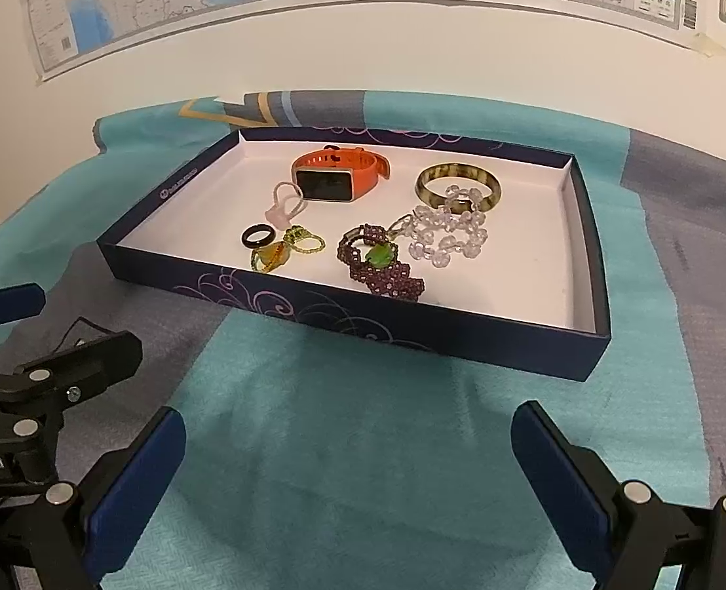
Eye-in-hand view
Measured in 3D, the distance from the point at (x=416, y=401) to the point at (x=594, y=285) is 0.106 metres.
The point at (x=416, y=401) sits 0.166 metres from the camera.
From the lens, the point at (x=594, y=285) is about 0.178 metres away.
